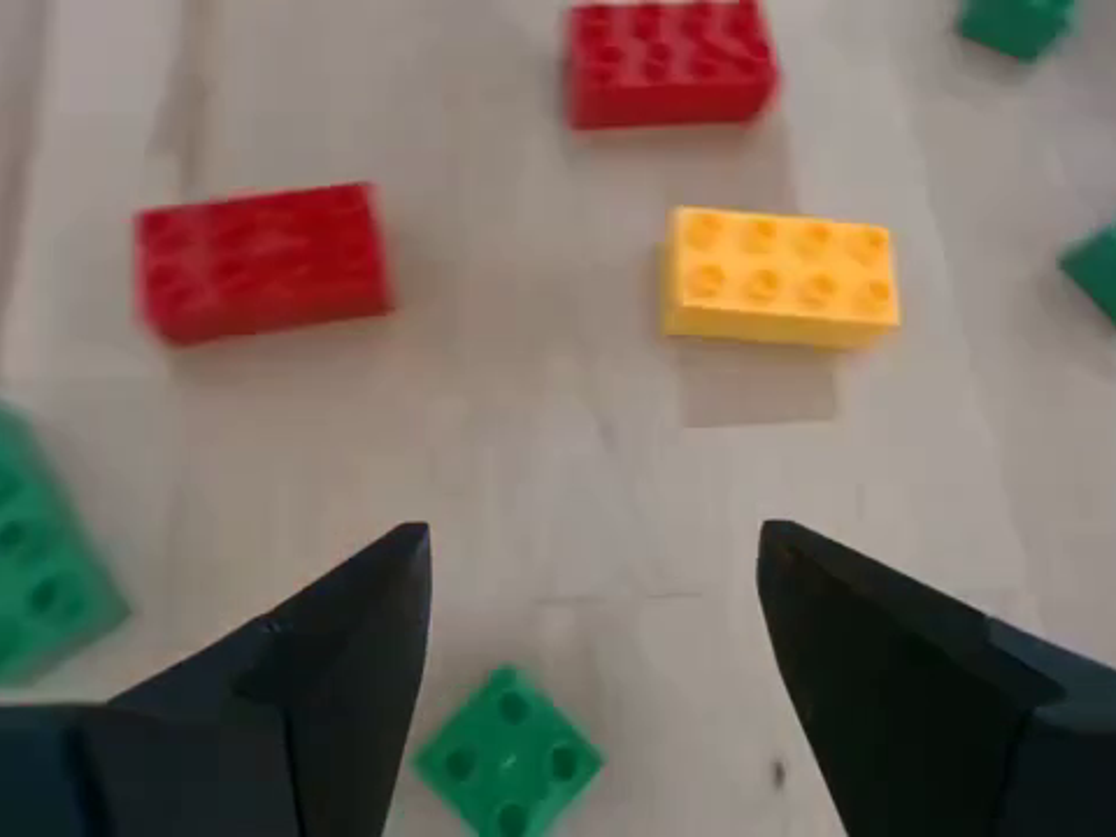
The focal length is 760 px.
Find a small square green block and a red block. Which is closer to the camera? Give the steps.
Small square green block: at (508, 763), depth ≈ 16.3 cm
Red block: at (266, 263), depth ≈ 19.4 cm
Compare the depths: 16.3 < 19.4
Answer: small square green block
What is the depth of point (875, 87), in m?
0.26
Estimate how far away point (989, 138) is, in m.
0.26
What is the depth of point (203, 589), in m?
0.19
